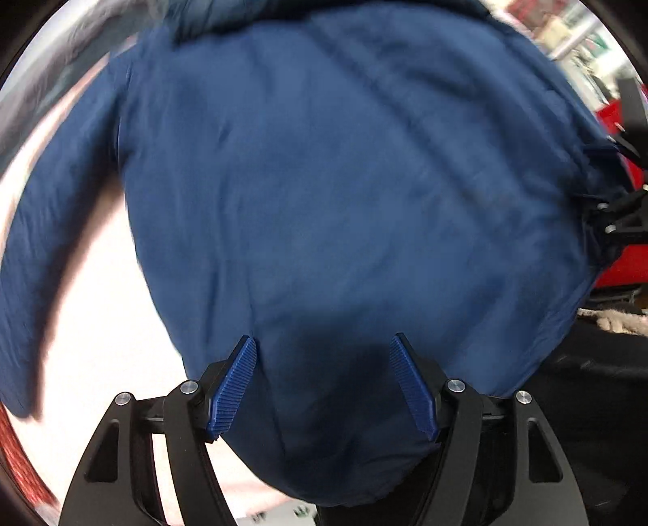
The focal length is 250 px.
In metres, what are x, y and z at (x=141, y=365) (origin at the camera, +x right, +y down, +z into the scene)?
(-0.151, 0.077, 0.157)

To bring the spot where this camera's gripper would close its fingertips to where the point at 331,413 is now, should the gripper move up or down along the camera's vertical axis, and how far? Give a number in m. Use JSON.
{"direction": "down", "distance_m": 0.059}

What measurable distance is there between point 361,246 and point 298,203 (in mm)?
46

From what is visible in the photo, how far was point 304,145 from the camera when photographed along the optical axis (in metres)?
0.151

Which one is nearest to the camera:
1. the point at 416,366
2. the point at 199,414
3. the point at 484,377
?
the point at 199,414

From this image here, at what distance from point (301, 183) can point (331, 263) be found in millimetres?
54

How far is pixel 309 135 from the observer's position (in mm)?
152

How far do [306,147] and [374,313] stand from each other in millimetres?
115

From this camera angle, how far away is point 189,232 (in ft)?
0.489

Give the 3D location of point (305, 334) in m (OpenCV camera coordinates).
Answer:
(-0.011, 0.037, 0.146)

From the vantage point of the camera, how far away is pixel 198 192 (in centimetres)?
15.0

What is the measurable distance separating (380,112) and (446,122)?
53mm

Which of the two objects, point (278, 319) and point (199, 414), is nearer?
point (199, 414)

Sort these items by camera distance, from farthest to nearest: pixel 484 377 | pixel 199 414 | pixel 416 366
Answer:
pixel 484 377 → pixel 416 366 → pixel 199 414

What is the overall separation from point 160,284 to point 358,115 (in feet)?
0.604

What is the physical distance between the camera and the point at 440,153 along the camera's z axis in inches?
5.92

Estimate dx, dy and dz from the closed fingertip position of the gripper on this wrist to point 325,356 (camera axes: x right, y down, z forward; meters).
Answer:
(0.001, 0.016, 0.016)

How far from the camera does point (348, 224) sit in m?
0.149

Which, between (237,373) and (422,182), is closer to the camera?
(237,373)

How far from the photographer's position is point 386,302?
147 mm

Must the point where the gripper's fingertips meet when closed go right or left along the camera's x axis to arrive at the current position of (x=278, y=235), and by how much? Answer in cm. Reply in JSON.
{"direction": "left", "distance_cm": 2.7}

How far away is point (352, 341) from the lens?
0.147 metres

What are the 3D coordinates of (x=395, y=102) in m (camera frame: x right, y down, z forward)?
(0.054, -0.128, 0.152)

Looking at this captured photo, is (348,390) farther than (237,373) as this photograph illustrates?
Yes

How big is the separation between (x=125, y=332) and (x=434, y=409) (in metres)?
0.224

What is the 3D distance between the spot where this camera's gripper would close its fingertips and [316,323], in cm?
1.7

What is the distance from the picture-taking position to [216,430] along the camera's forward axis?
0.065 metres
